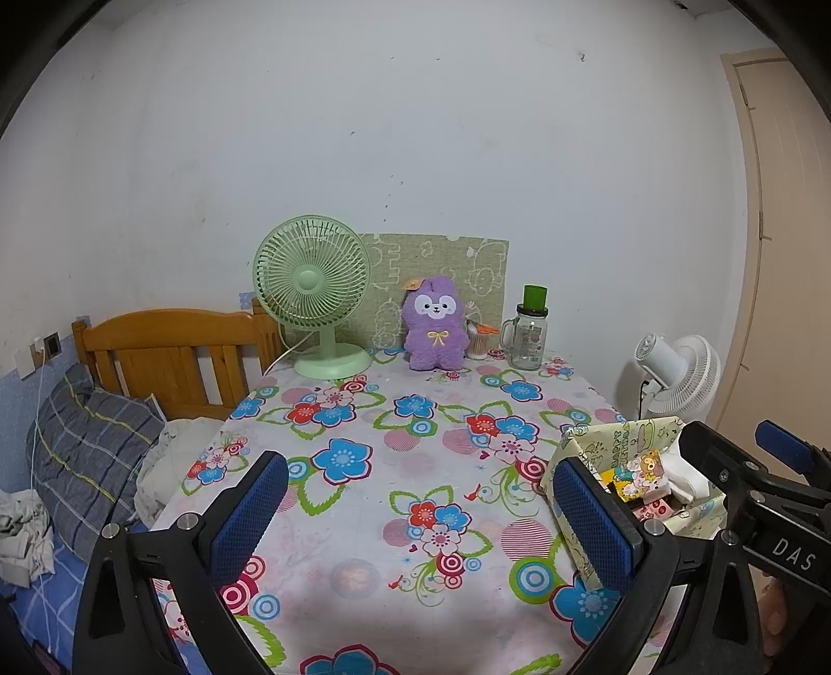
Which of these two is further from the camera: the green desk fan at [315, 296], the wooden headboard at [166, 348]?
The wooden headboard.
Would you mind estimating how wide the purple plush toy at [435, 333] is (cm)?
13.0 centimetres.
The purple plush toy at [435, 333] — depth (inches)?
26.3 inches.
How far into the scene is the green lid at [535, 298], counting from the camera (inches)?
25.5 inches.
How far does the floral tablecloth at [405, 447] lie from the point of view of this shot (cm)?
43.9 centimetres.
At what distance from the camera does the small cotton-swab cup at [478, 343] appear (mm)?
733 millimetres.
